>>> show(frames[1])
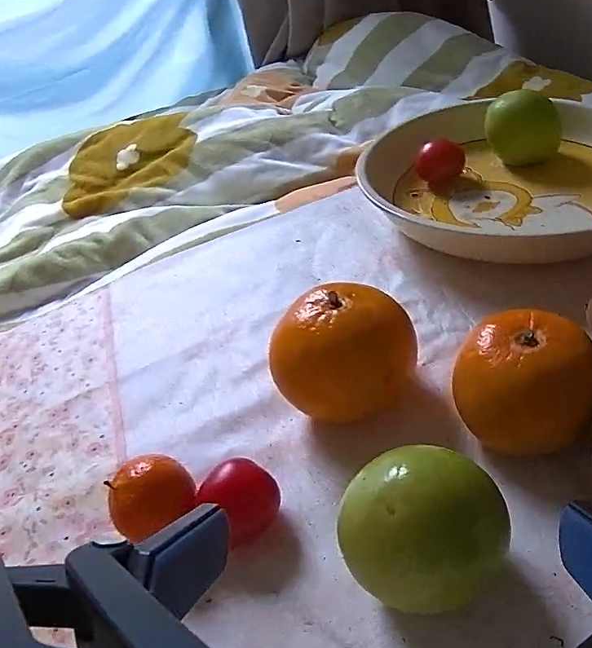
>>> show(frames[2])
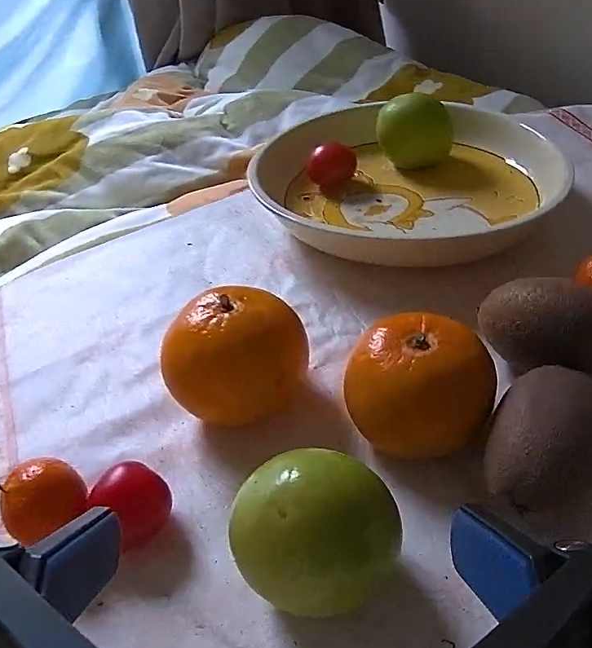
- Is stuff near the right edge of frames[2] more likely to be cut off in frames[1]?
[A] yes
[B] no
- [A]
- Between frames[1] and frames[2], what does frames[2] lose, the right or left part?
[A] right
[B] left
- [B]
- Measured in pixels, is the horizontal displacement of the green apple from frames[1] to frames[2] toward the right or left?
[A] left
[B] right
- [A]
